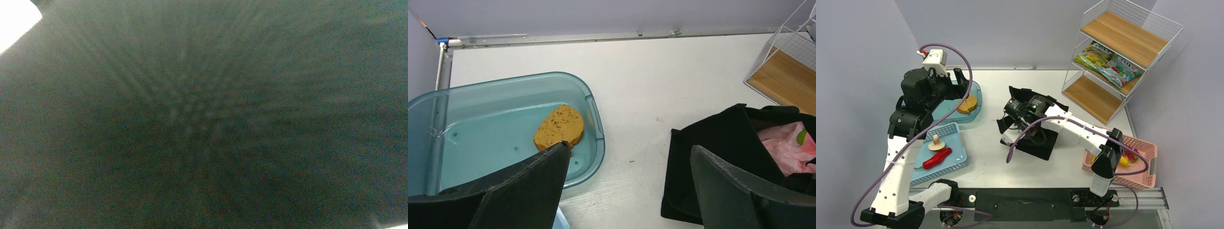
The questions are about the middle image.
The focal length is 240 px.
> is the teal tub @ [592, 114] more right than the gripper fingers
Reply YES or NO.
NO.
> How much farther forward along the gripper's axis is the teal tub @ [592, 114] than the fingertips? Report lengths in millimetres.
241 mm.
